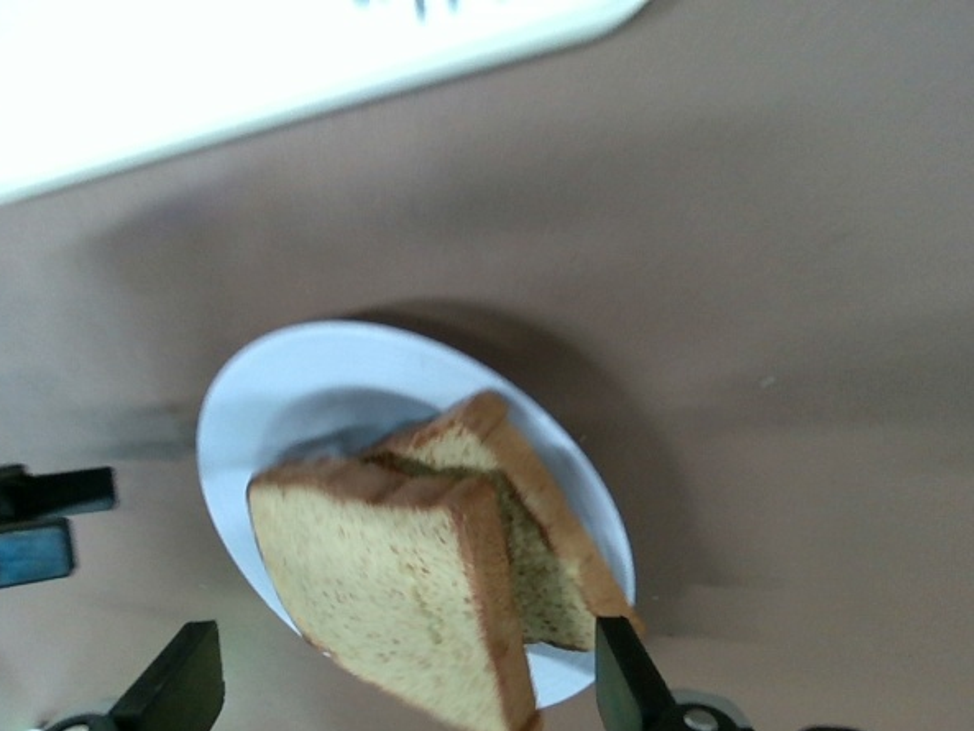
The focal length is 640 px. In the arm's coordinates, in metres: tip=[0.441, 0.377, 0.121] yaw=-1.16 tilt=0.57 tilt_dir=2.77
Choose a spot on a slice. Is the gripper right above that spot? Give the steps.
Slice: pixel (388, 567)
Going straight down, the gripper lands at: (485, 505)
Error right in the picture ≈ -0.035 m
Error up in the picture ≈ -0.036 m
Picture right, in the arm's axes = (cos(yaw), sin(yaw)) = (cos(-1.16), sin(-1.16)) = (0.399, -0.917)
Picture up, in the arm's axes = (-sin(yaw), cos(yaw)) = (0.917, 0.399)
Move = error right * picture right + error up * picture up = -0.035 * (0.399, -0.917) + (-0.036) * (0.917, 0.399) = (-0.047, 0.018) m
Goal = tip + move = (0.441, 0.377) + (-0.047, 0.018) = (0.394, 0.395) m
Distance to move = sqrt((-0.047)^2 + 0.018^2) = 0.050 m
Lined up (within 0.02 m)? 0.050 >= 0.02, so no
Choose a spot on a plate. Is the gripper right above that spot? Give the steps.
Plate: pixel (314, 390)
Going straight down, the gripper lands at: (485, 505)
Error right in the picture ≈ -0.090 m
Error up in the picture ≈ 0.006 m
Picture right, in the arm's axes = (cos(yaw), sin(yaw)) = (cos(-1.16), sin(-1.16)) = (0.399, -0.917)
Picture up, in the arm's axes = (-sin(yaw), cos(yaw)) = (0.917, 0.399)
Move = error right * picture right + error up * picture up = -0.090 * (0.399, -0.917) + 0.006 * (0.917, 0.399) = (-0.030, 0.085) m
Goal = tip + move = (0.441, 0.377) + (-0.030, 0.085) = (0.411, 0.462) m
Distance to move = sqrt((-0.030)^2 + 0.085^2) = 0.090 m
Lined up (within 0.02 m)? 0.090 >= 0.02, so no
